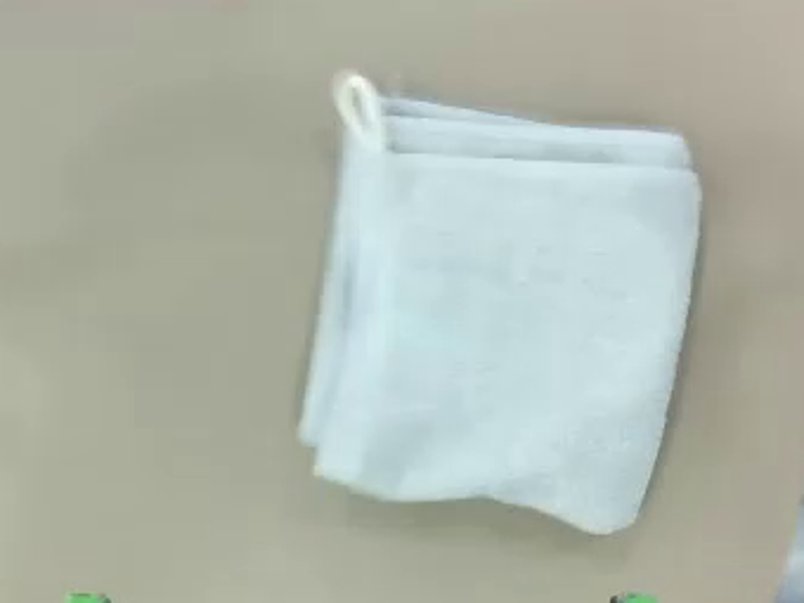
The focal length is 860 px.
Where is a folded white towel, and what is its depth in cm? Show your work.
Location: (504, 336)
Edge pixels: (463, 498), (524, 120)
Size in the image = √((524 − 463)² + (498 − 120)²) = 383 px
Physical size ≈ 18.3 cm
Depth = focal length × physical size / size in the image = 860 × 18.3 / 383 = 41.1 cm
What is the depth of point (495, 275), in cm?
39.4
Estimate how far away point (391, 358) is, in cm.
40.1
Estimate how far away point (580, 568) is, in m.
0.419
